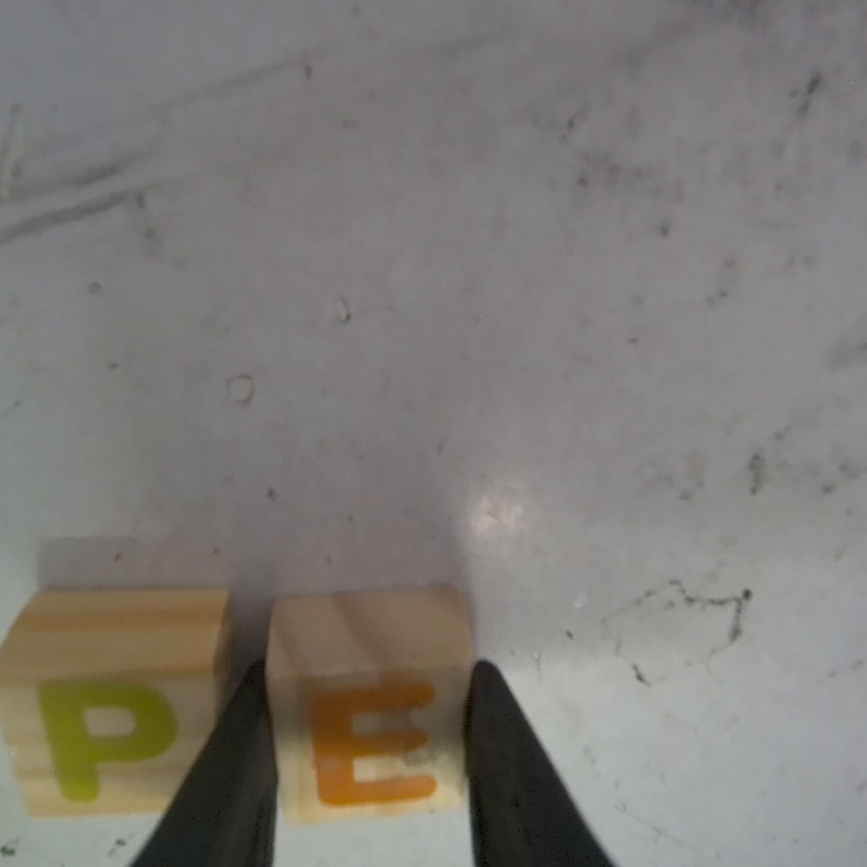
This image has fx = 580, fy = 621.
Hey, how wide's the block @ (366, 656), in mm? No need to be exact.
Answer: 28 mm
